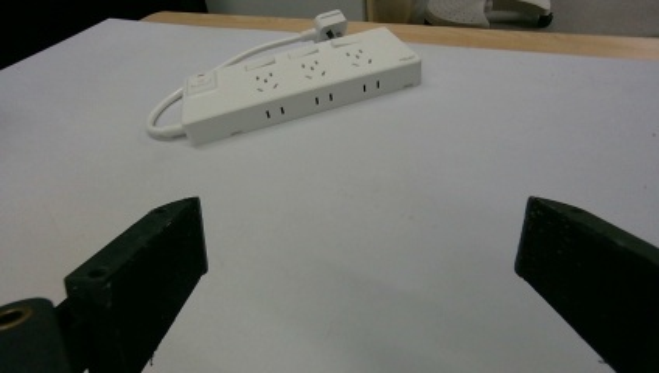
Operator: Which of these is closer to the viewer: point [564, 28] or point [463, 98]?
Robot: point [463, 98]
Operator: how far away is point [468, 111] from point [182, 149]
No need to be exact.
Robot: ~0.24 meters
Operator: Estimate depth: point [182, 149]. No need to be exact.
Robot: ~0.29 meters
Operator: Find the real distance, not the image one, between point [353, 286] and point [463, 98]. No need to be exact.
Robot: ~0.20 meters
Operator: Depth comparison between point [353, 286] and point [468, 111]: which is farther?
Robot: point [468, 111]
